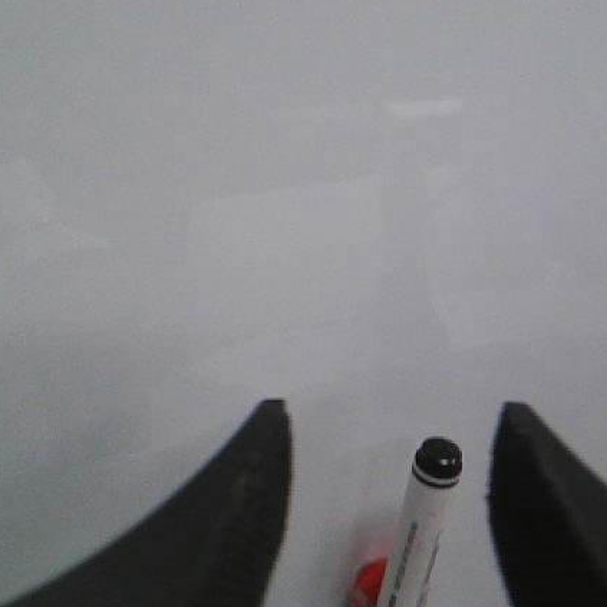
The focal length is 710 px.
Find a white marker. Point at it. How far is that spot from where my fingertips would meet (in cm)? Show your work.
Where the fingertips would meet: pixel (391, 450), depth ≈ 11.6 cm
White marker: pixel (436, 465), depth ≈ 20.8 cm
Ahead = object depth − fingertip depth = 20.8 − 11.6 = 9.2 cm
Right of the fingertips ≈ 1.3 cm
Down from the fingertips ≈ 3.0 cm
Straight-line distance = √(ahead² + right² + down²) = √(9.2² + 1.3² + 3.0²) = 9.8 cm
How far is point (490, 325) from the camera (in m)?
0.229
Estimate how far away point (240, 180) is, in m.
0.181
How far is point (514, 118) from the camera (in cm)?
20.5
